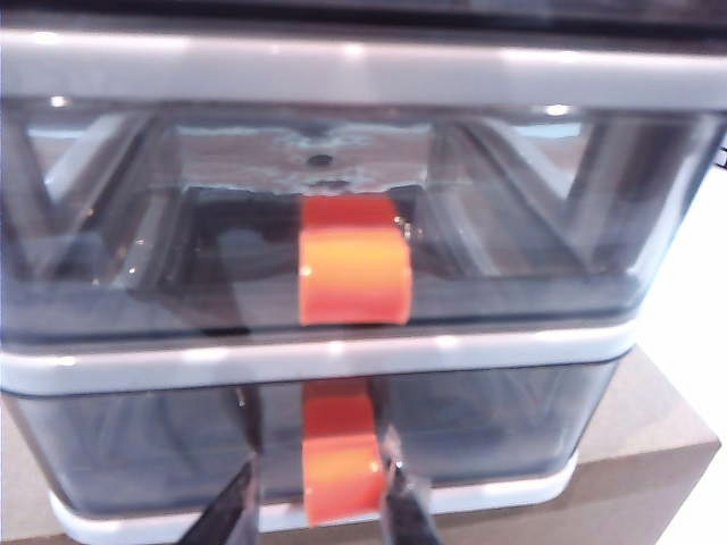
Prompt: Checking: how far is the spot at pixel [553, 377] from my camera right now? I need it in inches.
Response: Maybe 4.7 in.

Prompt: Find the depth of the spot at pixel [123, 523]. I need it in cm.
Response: I'd say 11.9 cm.

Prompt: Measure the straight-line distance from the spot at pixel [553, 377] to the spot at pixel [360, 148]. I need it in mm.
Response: About 71 mm, straight-line.

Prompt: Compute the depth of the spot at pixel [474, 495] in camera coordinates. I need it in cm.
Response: Roughly 13.4 cm.

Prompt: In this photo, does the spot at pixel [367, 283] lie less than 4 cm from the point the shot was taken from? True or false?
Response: false

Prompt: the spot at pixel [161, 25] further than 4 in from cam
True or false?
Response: false

